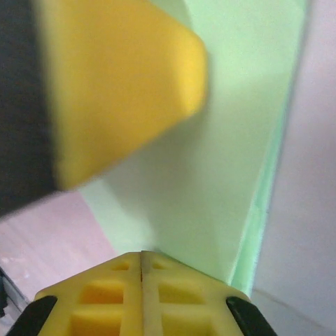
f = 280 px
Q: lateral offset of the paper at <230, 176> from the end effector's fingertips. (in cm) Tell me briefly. Maybe 2.3 cm to the right.
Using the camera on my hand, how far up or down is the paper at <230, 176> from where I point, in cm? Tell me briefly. Roughly 3.9 cm up.
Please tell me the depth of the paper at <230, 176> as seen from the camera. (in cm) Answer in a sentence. The depth is 7.1 cm.
